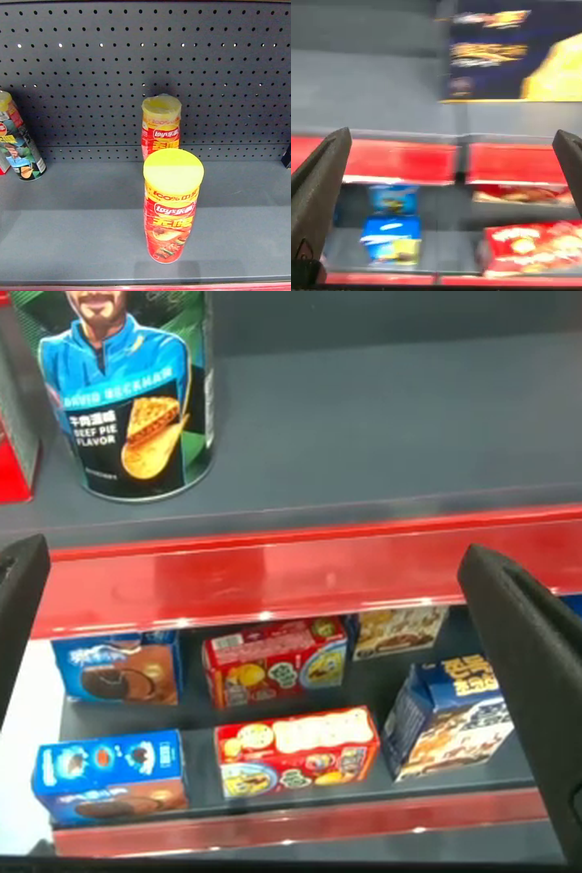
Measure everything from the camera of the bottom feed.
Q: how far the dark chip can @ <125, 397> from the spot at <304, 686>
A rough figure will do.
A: The distance is about 46cm.
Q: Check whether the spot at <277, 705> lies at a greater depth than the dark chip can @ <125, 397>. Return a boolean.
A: true
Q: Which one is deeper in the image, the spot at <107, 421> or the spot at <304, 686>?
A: The spot at <304, 686> is further.
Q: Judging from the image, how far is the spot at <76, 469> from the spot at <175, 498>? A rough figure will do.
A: roughly 5cm
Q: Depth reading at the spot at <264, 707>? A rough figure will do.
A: The camera is 60cm from the spot at <264, 707>.
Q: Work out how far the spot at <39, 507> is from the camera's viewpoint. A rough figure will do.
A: It's about 22cm away.
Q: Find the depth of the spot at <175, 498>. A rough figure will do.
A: Somewhere near 23cm.
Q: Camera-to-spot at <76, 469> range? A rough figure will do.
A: About 23cm.
